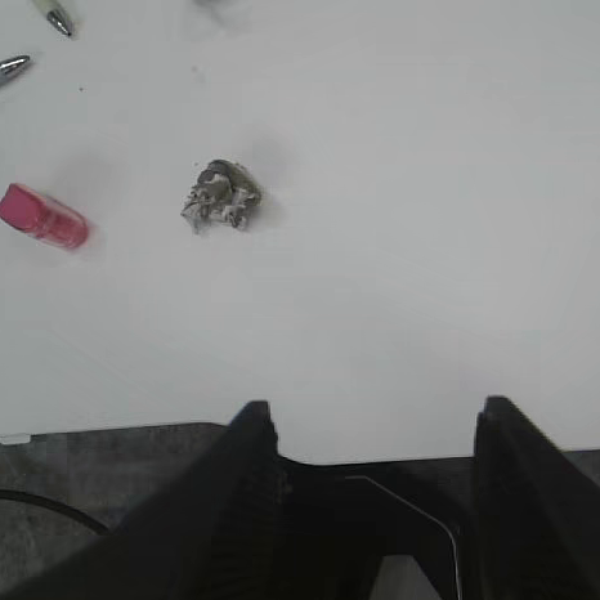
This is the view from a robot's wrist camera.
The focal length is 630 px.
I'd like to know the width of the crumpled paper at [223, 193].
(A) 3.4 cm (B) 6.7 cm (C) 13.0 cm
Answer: (A)
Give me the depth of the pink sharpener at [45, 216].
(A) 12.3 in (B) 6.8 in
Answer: (A)
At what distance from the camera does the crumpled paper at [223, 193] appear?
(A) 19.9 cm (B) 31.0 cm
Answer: (B)
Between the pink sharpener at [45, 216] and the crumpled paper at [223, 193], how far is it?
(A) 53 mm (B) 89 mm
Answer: (B)
